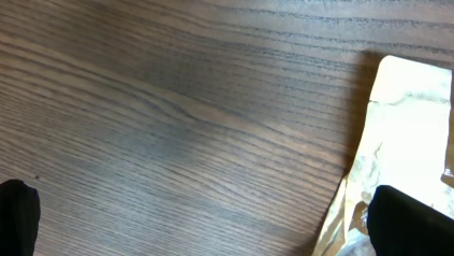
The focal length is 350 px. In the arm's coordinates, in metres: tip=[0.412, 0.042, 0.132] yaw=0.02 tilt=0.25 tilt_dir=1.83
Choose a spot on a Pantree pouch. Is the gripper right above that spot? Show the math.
Pantree pouch: at (450, 146)
Where the gripper would land: (211, 83)
Gap right in the image ≈ 0.137 m
Gap up in the image ≈ -0.024 m
Image right, in the arm's axes = (cos(yaw), sin(yaw)) = (cos(0.02), sin(0.02)) = (1.000, 0.020)
Image up, in the arm's axes = (-sin(yaw), cos(yaw)) = (-0.020, 1.000)
Move = gap right × image right + gap up × image up = 0.137 × (1.000, 0.020) + (-0.024) × (-0.020, 1.000) = (0.137, -0.021) m
Goal = tip + move = (0.412, 0.042) + (0.137, -0.021) = (0.549, 0.021) m
Distance to move = √(0.137² + (-0.021)²) = 0.139 m
Lined up (within 0.02 m)? 0.139 ≥ 0.02, so no
